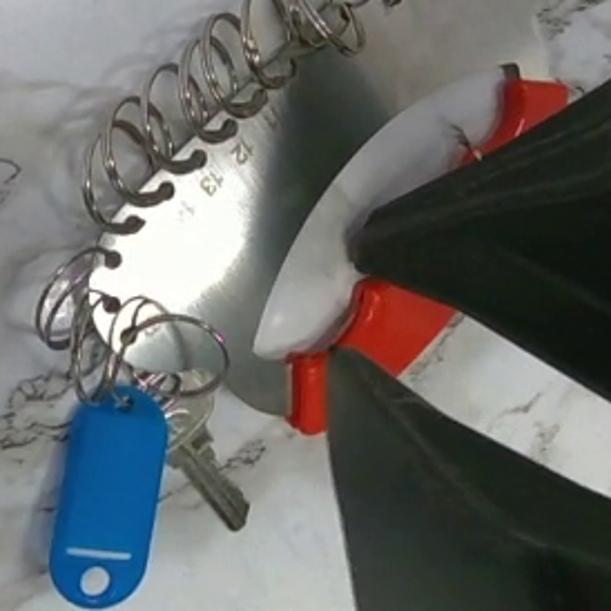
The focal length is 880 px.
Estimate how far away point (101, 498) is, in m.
0.189
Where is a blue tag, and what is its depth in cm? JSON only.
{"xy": [117, 447], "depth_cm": 19.1}
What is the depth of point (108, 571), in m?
0.191
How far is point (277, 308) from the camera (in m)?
0.212
